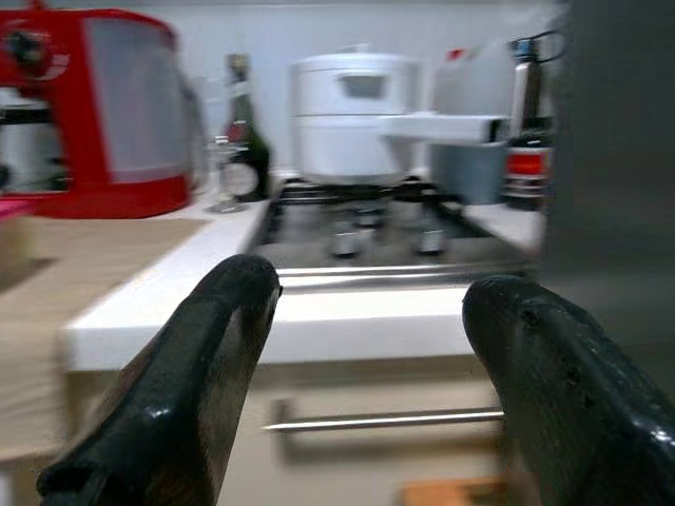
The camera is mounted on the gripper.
**depth from camera for the red appliance at x=100, y=111**
59.3 centimeters.

**depth from camera for the dark bottle at x=244, y=131**
70.8 centimeters.

**depth from camera for the gas hob at x=369, y=248**
40.6 centimeters.

**depth from camera for the metal drawer handle at x=385, y=421**
33.2 centimeters.

**depth from camera for the spot at x=335, y=303**
32.9 centimeters.

**depth from camera for the white pot at x=353, y=131**
58.6 centimeters.

